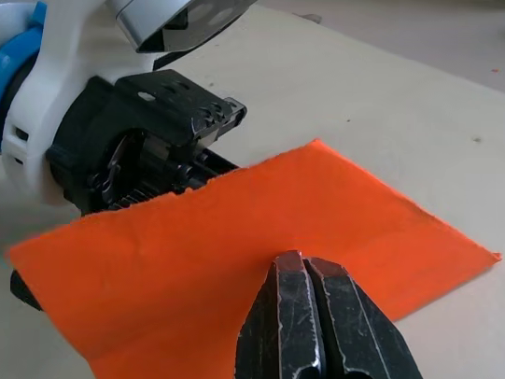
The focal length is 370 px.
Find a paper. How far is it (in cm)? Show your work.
Location: (149, 287)
Opposite edges: (79, 351), (386, 186)
Apparent size = sqrt((386 - 79)^2 + (351 - 186)^2) = 349 px
True size: about 10.6 cm
Depth = focal length * true size / apparent size = 370 * 10.6 / 349 = 11.2 cm
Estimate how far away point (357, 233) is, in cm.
12.4
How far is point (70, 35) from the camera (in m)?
0.116
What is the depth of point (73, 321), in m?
0.095
